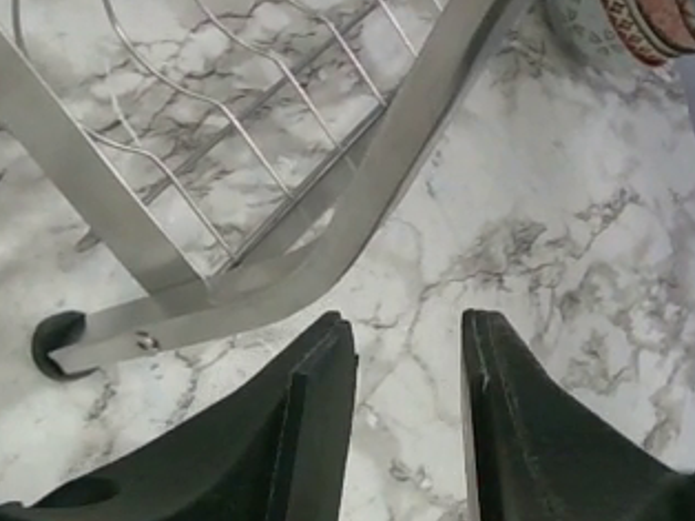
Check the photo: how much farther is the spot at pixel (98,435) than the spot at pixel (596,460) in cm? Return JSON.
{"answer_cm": 23.2}
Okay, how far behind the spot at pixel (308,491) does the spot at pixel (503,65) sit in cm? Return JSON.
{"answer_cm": 43.8}
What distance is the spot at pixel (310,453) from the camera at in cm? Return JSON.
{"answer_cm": 10.8}
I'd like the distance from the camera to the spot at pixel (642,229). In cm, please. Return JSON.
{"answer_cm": 63.8}
